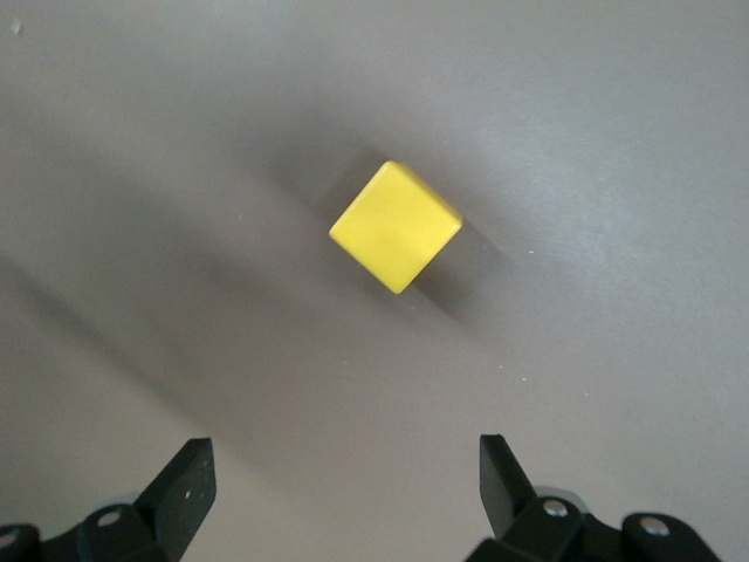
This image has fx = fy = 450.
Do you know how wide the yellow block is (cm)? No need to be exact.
roughly 5 centimetres
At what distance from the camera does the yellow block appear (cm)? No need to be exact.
roughly 23 centimetres
